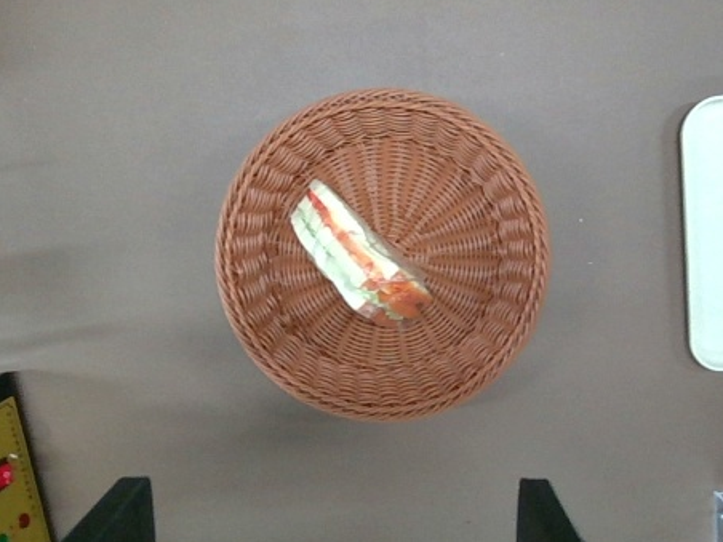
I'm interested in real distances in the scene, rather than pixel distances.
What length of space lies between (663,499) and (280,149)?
521mm

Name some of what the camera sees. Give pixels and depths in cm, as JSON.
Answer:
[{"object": "basket", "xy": [264, 186], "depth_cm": 55.9}]

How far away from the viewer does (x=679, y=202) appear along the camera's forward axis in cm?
58.2

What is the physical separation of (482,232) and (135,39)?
365 millimetres

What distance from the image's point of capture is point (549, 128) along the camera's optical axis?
0.578m

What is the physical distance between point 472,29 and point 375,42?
9.0cm

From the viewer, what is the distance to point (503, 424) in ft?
2.029

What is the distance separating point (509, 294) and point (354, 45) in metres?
0.269

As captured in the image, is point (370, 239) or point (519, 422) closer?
point (370, 239)

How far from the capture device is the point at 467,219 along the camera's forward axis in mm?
577

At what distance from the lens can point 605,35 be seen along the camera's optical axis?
0.565 m

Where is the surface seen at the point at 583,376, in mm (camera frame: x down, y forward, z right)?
(106, 609, 222)

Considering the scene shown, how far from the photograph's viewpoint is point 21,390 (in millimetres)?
629

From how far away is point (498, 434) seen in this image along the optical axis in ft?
2.035

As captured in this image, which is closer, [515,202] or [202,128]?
[515,202]

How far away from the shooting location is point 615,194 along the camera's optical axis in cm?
58.4

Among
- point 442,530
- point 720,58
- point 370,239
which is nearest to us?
point 370,239

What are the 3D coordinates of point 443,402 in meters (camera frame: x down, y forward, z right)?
(0.119, 0.555, 0.075)
